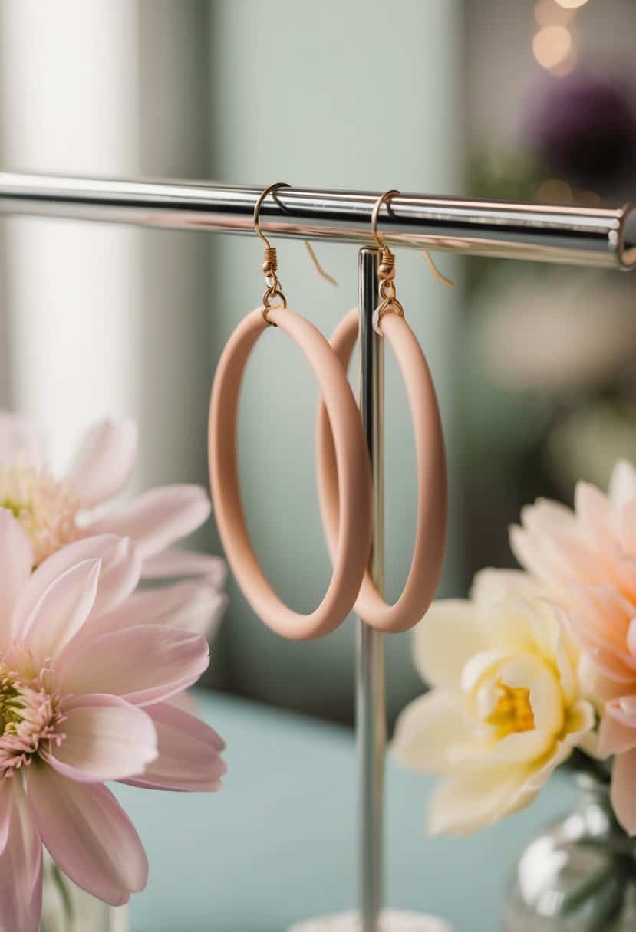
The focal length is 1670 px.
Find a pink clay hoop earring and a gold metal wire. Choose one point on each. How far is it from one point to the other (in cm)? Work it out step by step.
Pink clay hoop earring: pixel (343, 469), depth ≈ 24.9 cm
Gold metal wire: pixel (272, 257), depth ≈ 27.0 cm
Gap in the image plane ≈ 3.6 cm
Depth gap = 27.0 - 24.9 = 2.1 cm
Total distance = sqrt(gap in the image plane^2 + depth gap^2) = sqrt(3.6^2 + 2.1^2) = 4.2 cm
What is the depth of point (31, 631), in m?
0.251
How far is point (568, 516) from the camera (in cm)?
30.5
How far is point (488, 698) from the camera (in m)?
0.300
